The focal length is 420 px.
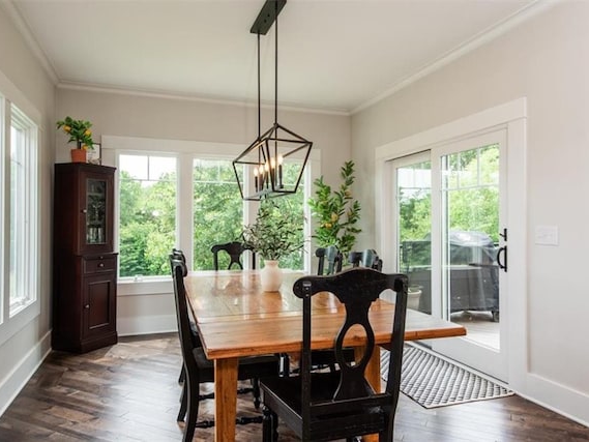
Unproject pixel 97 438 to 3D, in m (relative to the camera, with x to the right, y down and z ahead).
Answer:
(-1.10, 1.21, 2.34)

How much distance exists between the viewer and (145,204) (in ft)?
15.5

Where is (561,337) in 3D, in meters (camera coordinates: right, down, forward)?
(1.72, 0.76, 2.71)

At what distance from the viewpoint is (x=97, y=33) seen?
10.8 ft

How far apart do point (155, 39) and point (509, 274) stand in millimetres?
3291

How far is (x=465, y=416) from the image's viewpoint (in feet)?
8.63

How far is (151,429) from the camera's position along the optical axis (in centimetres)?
246

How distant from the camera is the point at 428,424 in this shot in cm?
252

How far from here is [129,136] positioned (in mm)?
4604

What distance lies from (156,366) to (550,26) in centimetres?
387

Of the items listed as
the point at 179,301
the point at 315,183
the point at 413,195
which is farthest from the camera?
the point at 315,183

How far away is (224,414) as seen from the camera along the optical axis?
1.76 meters

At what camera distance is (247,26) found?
3.15m

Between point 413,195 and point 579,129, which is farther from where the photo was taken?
point 413,195

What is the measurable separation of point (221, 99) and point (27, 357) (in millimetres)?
3218

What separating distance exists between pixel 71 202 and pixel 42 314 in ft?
3.43

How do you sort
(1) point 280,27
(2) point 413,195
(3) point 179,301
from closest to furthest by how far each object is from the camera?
(3) point 179,301 < (1) point 280,27 < (2) point 413,195

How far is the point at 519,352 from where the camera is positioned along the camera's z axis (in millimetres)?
2988

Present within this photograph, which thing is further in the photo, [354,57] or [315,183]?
[315,183]

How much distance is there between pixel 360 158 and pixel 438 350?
97.0 inches

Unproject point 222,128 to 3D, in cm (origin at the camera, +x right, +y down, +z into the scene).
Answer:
(-86, -109, 496)

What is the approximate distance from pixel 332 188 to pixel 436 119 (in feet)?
6.12

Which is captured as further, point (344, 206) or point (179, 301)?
point (344, 206)
